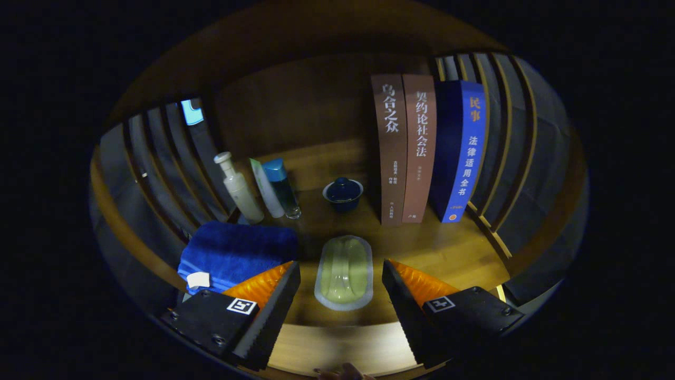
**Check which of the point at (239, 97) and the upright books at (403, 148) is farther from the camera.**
point at (239, 97)

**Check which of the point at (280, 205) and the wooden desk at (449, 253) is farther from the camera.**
point at (280, 205)

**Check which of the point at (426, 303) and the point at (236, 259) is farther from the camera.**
point at (236, 259)

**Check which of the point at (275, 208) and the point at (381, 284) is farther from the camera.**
point at (275, 208)

